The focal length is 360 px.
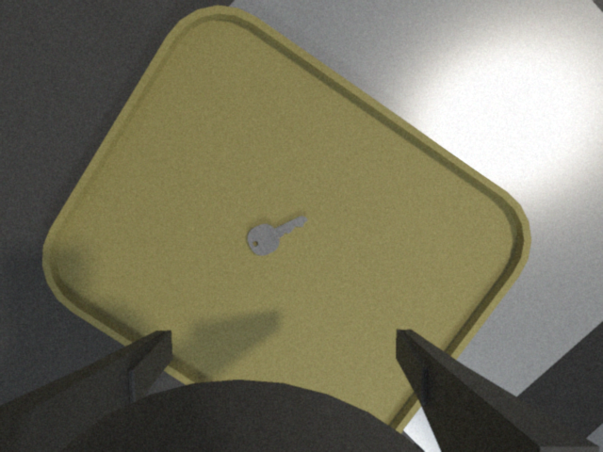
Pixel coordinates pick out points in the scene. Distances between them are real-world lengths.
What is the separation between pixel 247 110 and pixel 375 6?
0.110 m

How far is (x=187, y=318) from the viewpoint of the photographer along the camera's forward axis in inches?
10.35

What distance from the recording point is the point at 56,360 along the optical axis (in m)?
0.271

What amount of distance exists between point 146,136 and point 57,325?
15.5 cm

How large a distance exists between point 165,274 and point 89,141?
4.21 inches

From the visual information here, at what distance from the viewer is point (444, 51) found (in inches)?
9.66

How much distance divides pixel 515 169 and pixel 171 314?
264 millimetres

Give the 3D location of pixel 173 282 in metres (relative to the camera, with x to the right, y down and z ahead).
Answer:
(-0.091, 0.041, 0.260)

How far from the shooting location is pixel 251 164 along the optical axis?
0.252 m

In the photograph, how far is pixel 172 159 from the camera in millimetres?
252

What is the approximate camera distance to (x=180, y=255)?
258 millimetres

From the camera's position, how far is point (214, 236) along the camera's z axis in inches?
10.11

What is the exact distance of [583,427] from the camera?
1244 mm

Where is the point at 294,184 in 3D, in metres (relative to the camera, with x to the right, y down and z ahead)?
(-0.005, -0.029, 0.252)

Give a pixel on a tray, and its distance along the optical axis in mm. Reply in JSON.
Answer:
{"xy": [275, 161], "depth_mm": 251}

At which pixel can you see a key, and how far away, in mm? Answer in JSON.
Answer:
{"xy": [271, 235], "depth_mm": 253}
